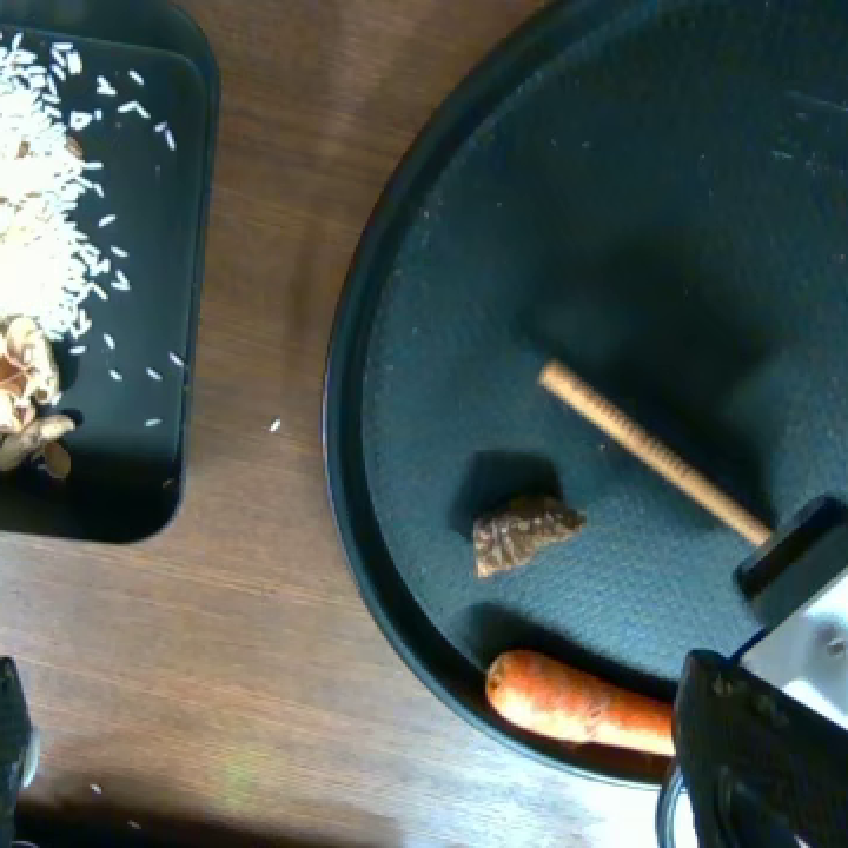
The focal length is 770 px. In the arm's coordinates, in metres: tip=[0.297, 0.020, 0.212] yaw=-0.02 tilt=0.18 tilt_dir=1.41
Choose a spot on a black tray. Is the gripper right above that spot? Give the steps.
Black tray: pixel (750, 203)
Going straight down, the gripper lands at: (341, 365)
Error right in the picture ≈ 0.158 m
Error up in the picture ≈ 0.063 m
Picture right, in the arm's axes = (cos(yaw), sin(yaw)) = (cos(-0.02), sin(-0.02)) = (1.000, -0.020)
Picture up, in the arm's axes = (-sin(yaw), cos(yaw)) = (0.020, 1.000)
Move = error right · picture right + error up · picture up = 0.158 · (1.000, -0.020) + 0.063 · (0.020, 1.000) = (0.159, 0.060) m
New position = tip + move = (0.297, 0.020) + (0.159, 0.060) = (0.456, 0.080) m
Length of the move = √(0.159² + 0.060²) = 0.170 m
Lined up (within 0.02 m)? 0.170 ≥ 0.02, so no
